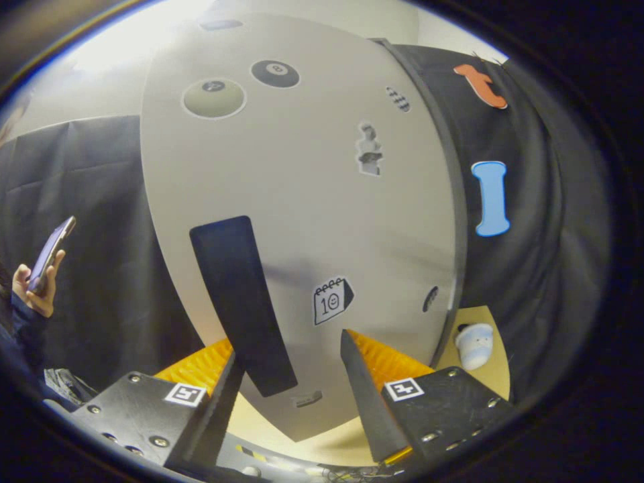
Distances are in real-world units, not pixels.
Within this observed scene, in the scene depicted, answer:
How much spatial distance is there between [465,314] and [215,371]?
0.837m

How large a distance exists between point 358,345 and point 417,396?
0.210ft

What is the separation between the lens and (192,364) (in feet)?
0.279

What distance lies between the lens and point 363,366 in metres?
0.096

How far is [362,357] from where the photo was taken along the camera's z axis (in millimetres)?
105

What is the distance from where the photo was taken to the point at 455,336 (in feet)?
1.826

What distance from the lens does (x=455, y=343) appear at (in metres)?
0.523

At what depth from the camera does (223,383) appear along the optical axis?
75 millimetres

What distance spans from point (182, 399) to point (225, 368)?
0.133 ft

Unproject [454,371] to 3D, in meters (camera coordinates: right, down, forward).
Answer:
(0.065, 0.067, 0.071)

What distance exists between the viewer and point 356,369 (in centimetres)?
10.4

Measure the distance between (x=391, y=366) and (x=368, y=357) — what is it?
0.052 ft

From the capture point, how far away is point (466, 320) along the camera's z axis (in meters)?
0.601

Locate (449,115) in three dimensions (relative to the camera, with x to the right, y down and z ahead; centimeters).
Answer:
(49.6, -53.6, 58.0)

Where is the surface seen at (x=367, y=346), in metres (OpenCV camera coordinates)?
(0.031, 0.074, 0.121)

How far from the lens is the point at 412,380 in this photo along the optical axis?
71 mm
